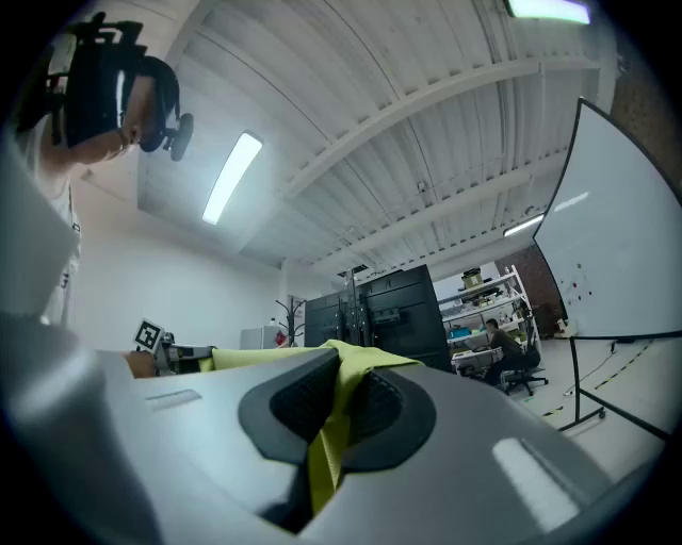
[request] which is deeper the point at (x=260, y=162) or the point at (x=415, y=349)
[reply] point at (x=260, y=162)
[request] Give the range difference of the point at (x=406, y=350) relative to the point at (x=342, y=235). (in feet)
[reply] -5.8
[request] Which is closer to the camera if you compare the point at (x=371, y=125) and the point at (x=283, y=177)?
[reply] point at (x=371, y=125)
